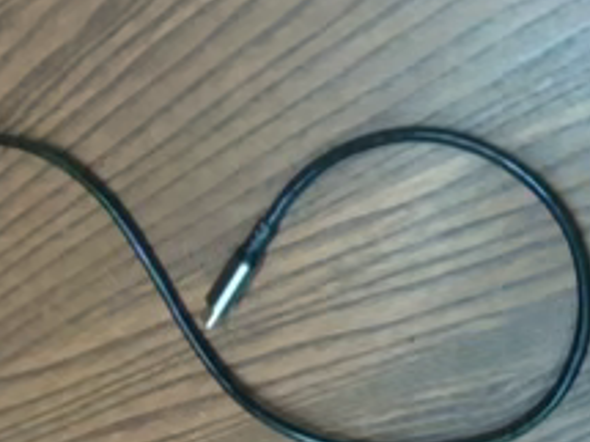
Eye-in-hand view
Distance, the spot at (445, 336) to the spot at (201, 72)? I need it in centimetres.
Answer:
About 12.3 centimetres
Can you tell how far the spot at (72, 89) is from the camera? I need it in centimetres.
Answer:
About 33.4 centimetres
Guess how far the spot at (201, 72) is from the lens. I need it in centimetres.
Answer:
About 31.3 centimetres
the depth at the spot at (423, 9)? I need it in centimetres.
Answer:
About 28.1 centimetres
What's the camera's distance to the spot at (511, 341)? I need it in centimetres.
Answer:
About 28.3 centimetres
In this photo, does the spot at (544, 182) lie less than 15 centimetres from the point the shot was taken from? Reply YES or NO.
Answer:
NO
